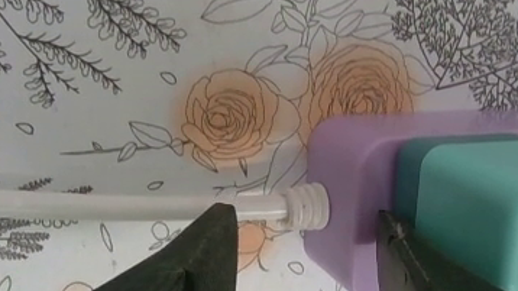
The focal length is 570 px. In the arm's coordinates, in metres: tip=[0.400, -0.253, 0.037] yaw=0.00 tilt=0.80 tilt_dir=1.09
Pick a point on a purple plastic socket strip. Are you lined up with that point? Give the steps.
Purple plastic socket strip: pixel (352, 149)
Where the gripper would land if lowered straight down: (283, 204)
Offset right in the picture ≈ 0.014 m
Offset up in the picture ≈ 0.017 m
Picture right, in the arm's axes = (cos(yaw), sin(yaw)) = (cos(0.00), sin(0.00)) = (1.000, 0.000)
Picture up, in the arm's axes = (-sin(yaw), cos(yaw)) = (0.000, 1.000)
Move = offset right * picture right + offset up * picture up = 0.014 * (1.000, 0.000) + 0.017 * (0.000, 1.000) = (0.014, 0.017) m
Target = tip + move = (0.400, -0.253) + (0.014, 0.017) = (0.414, -0.236) m
Length of the move = sqrt(0.014^2 + 0.017^2) = 0.022 m
Lined up (within 0.02 m)? 0.022 >= 0.02, so no
